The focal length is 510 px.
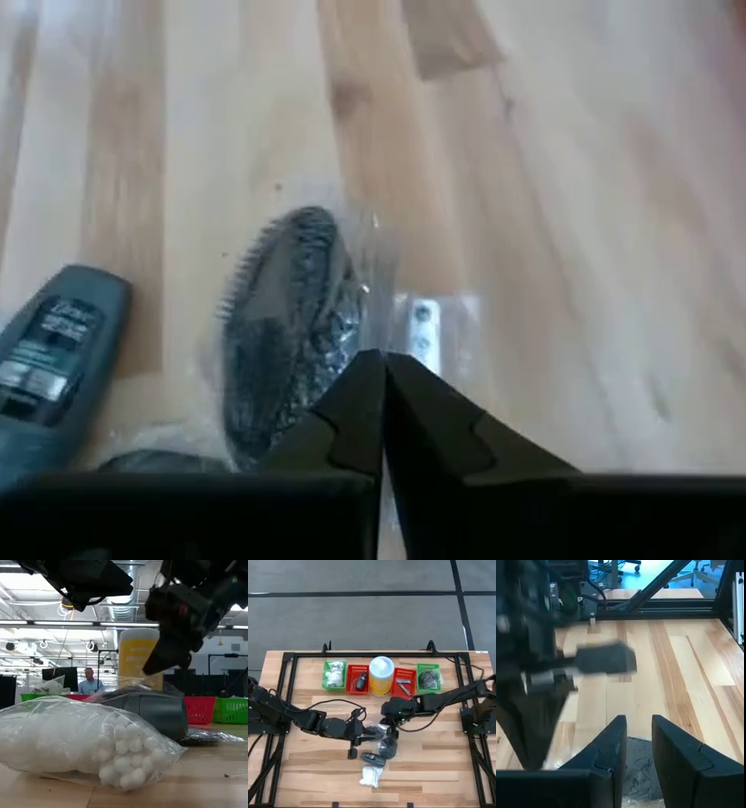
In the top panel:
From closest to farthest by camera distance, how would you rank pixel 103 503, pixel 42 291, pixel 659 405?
pixel 103 503 < pixel 659 405 < pixel 42 291

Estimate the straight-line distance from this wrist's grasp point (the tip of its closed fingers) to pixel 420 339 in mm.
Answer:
82

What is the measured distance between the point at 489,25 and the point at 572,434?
7.42 inches

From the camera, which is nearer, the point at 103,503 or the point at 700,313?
the point at 103,503

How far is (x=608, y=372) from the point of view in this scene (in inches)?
7.07

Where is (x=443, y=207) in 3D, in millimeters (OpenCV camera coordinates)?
(29, -30, 213)

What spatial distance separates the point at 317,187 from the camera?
227 mm

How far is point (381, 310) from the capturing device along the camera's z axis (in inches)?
7.81

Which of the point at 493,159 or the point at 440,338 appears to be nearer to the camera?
the point at 440,338

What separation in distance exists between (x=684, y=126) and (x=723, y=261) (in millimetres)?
59

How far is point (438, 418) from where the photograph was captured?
0.07m

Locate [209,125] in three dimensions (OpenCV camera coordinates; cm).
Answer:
(-8.4, -7.9, 25.2)

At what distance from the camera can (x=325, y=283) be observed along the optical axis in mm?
193

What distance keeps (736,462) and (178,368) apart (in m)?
0.20

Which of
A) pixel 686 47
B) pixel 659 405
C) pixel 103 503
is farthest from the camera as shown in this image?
pixel 686 47

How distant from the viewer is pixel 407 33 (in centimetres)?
25.3

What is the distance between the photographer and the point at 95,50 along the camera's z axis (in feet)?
0.95

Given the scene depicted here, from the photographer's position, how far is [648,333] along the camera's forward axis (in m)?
0.18

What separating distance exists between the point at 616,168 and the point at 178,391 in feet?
0.65

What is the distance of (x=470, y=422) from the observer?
0.07m

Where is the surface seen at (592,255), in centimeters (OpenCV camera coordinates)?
(8.2, -0.9, 19.6)

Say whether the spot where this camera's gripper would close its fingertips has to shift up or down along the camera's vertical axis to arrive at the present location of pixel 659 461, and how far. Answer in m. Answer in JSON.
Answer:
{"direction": "down", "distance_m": 0.039}

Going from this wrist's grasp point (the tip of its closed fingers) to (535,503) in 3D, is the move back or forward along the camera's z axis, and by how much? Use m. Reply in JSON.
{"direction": "back", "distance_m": 0.067}

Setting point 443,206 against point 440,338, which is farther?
point 443,206

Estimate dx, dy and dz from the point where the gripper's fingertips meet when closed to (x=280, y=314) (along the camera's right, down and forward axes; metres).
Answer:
(-0.037, -0.006, 0.079)

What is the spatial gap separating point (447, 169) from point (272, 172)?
0.08 metres
